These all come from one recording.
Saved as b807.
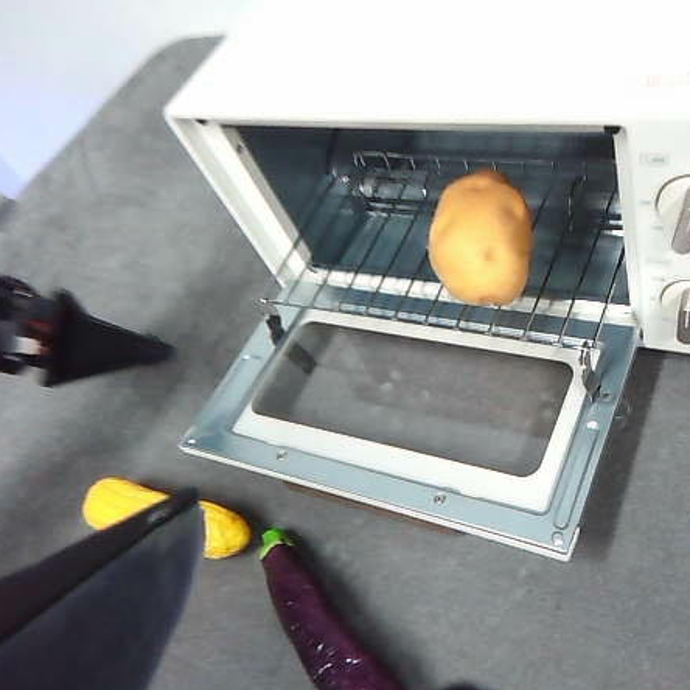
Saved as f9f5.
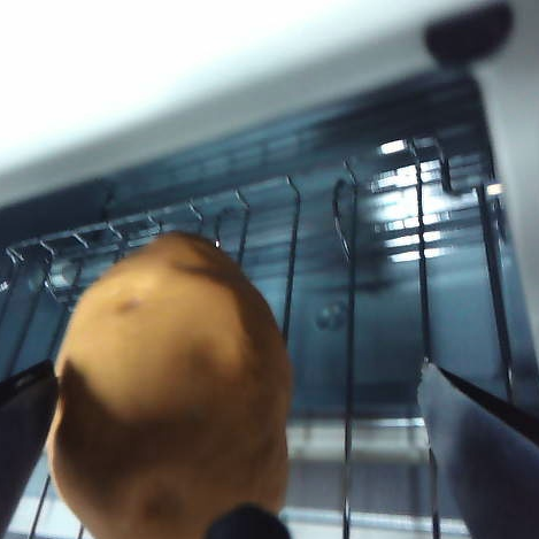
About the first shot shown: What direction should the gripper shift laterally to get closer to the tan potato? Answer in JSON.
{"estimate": "right"}

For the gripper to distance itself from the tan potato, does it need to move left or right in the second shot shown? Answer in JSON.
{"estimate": "right"}

